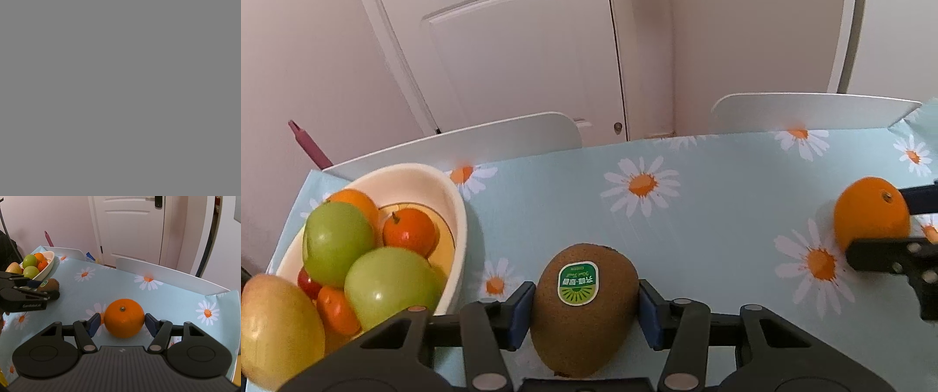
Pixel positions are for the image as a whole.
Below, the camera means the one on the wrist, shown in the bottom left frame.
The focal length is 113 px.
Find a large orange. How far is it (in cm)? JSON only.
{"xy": [124, 317], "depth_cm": 12.0}
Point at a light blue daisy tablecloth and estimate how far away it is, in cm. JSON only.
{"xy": [120, 286], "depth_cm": 23.1}
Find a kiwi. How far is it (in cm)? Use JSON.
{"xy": [50, 285], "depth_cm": 20.2}
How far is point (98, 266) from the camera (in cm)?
28.0
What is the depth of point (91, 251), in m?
1.339
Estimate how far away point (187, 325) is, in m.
0.078
